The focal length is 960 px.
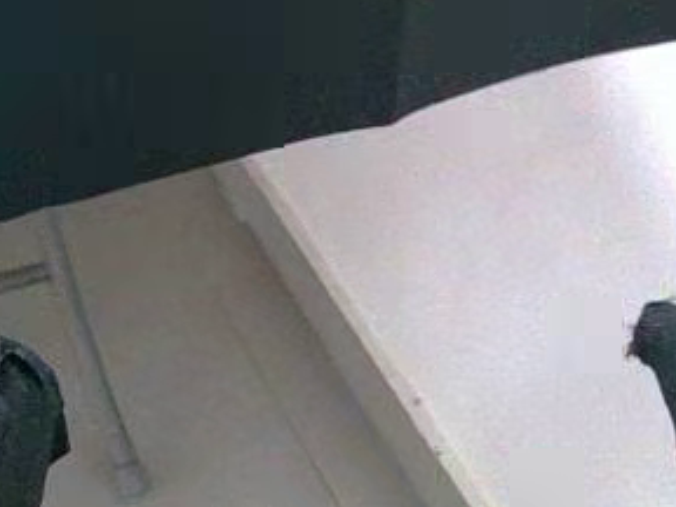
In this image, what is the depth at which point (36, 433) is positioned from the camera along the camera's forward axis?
0.09 meters

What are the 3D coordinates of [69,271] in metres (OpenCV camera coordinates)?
(-0.256, 0.017, 0.899)

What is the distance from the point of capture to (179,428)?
2.795 ft

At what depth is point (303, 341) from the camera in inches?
36.65

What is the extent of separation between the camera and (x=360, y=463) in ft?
2.88

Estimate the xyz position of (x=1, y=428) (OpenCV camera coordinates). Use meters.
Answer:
(-0.030, 0.016, 0.083)

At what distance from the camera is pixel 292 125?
0.23 meters

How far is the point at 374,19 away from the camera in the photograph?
0.737 ft

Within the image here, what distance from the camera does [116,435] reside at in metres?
0.82

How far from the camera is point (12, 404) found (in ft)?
0.29

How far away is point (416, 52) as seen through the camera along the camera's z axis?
23.8 cm
